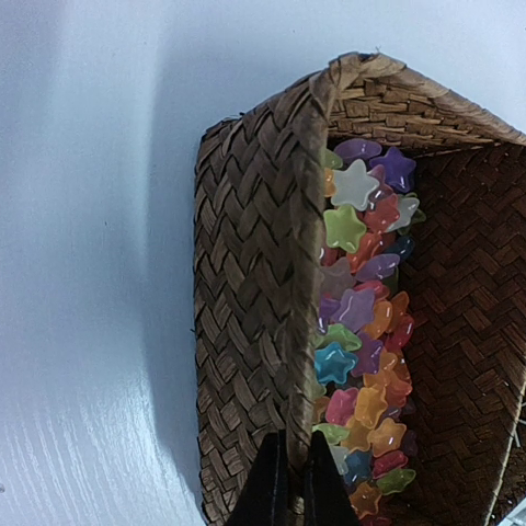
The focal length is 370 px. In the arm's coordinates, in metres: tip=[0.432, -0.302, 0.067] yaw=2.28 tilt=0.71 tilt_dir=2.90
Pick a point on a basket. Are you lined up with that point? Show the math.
Basket: at (254, 285)
Going straight down, the gripper lands at: (208, 382)
Gap right in the picture ≈ -0.005 m (as if seen from straight overhead; perspective puts the point's pixel right of the landing spot)
Gap up in the picture ≈ 0.045 m
Picture right, in the arm's axes = (cos(yaw), sin(yaw)) = (cos(2.28), sin(2.28)) = (-0.651, 0.759)
Picture up, in the arm's axes = (-sin(yaw), cos(yaw)) = (-0.759, -0.651)
Move = gap right × picture right + gap up × picture up = -0.005 × (-0.651, 0.759) + 0.045 × (-0.759, -0.651) = (-0.031, -0.033) m
Goal = tip + move = (0.432, -0.302) + (-0.031, -0.033) = (0.401, -0.335) m
Length of the move = √((-0.031)² + (-0.033)²) = 0.045 m
Lined up (within 0.02 m)? 0.045 ≥ 0.02, so no
